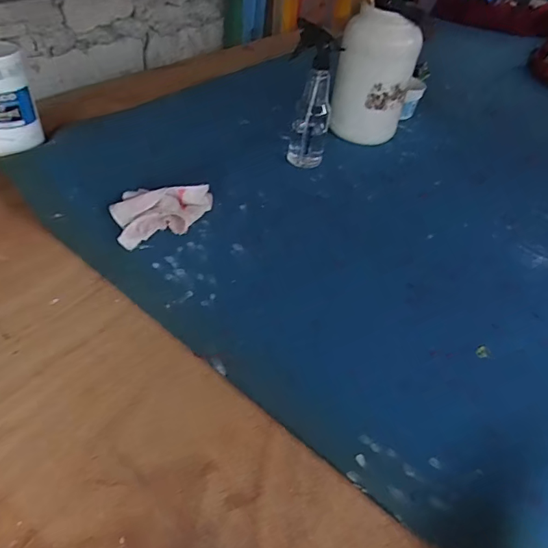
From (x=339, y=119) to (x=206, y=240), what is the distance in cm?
43.8

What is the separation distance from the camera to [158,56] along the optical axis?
4.205 feet

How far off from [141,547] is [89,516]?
5.9 cm

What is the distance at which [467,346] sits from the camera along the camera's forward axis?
60.8 cm

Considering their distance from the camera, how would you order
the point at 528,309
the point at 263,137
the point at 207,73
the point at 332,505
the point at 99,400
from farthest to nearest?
1. the point at 207,73
2. the point at 263,137
3. the point at 528,309
4. the point at 99,400
5. the point at 332,505

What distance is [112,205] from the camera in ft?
2.348

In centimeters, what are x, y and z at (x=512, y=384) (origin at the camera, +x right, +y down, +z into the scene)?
(30.1, 13.9, 57.2)

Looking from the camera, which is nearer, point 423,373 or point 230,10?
point 423,373

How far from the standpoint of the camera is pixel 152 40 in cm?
124.7

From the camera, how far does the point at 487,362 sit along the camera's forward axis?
1.945 ft

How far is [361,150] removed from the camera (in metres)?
0.952

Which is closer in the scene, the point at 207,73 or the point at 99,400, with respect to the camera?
the point at 99,400

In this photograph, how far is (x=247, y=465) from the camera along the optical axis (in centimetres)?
47.3

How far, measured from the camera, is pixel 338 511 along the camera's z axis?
45.5cm

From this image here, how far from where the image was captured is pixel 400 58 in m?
0.842

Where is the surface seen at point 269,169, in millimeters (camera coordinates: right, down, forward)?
(-9, -196, 852)

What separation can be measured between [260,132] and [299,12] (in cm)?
83.0

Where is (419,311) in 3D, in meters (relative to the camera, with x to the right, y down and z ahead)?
(0.206, 0.053, 0.640)

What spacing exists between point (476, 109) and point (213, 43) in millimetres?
796

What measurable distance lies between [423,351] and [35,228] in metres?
0.600

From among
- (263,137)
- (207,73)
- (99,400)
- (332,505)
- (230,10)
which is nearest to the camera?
(332,505)

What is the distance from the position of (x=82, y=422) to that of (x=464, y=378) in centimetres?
45.7

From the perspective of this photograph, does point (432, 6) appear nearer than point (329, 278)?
No
